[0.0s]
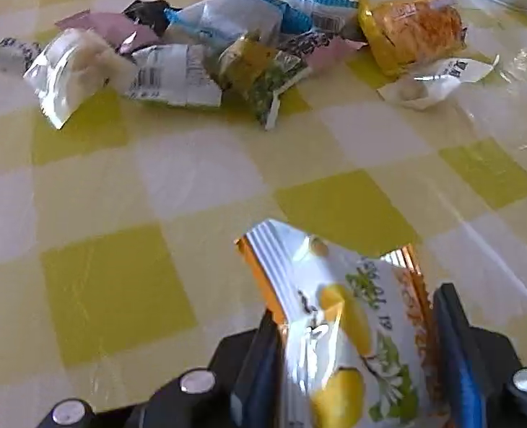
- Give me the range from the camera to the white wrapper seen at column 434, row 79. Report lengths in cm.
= 26.7
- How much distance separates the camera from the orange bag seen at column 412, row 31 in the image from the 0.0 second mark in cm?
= 29.6
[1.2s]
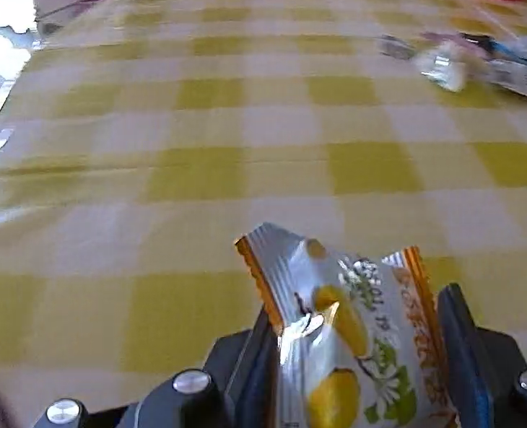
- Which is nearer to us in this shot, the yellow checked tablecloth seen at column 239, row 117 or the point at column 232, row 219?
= point at column 232, row 219
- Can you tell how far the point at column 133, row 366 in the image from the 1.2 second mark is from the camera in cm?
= 18.8
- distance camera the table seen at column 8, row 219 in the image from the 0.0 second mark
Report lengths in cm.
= 18.7
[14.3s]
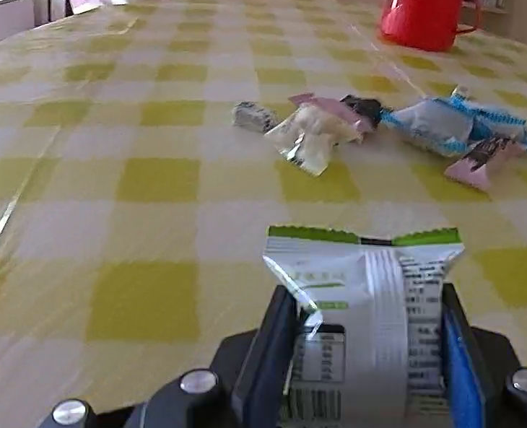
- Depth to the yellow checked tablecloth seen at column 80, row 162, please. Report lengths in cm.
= 32.1
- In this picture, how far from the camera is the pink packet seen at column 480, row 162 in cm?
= 33.2
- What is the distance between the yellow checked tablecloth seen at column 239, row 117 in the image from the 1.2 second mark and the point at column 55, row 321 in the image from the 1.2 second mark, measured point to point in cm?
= 20.6
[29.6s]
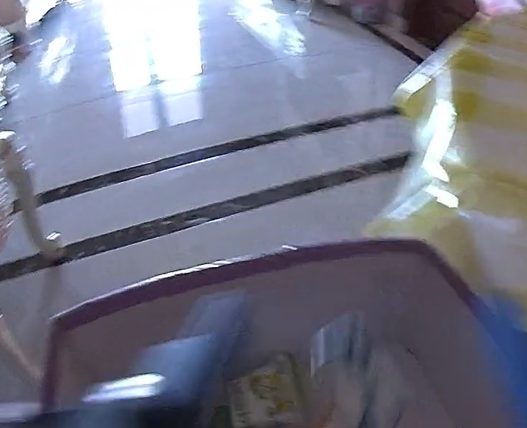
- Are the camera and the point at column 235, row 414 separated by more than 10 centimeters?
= yep
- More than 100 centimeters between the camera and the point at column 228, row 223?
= yep
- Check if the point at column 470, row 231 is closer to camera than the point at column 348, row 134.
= yep
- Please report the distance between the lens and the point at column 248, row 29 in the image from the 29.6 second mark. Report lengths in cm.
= 282.5
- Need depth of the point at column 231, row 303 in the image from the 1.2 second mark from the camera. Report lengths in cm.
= 21.3
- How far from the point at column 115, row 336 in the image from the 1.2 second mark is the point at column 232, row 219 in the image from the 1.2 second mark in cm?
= 9.6
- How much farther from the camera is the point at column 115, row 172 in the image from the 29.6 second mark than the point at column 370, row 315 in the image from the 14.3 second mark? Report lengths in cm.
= 163.0
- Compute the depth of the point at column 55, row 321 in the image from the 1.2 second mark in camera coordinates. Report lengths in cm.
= 20.6
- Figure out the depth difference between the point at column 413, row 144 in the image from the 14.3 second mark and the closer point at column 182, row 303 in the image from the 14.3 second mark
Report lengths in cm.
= 15.4
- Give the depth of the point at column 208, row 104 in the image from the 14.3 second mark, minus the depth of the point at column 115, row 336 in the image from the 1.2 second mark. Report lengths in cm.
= 22.1
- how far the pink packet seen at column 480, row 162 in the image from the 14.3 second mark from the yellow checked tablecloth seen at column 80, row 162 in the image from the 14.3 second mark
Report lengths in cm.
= 31.9
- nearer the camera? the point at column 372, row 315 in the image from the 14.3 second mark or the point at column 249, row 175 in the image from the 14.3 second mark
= point at column 372, row 315 in the image from the 14.3 second mark
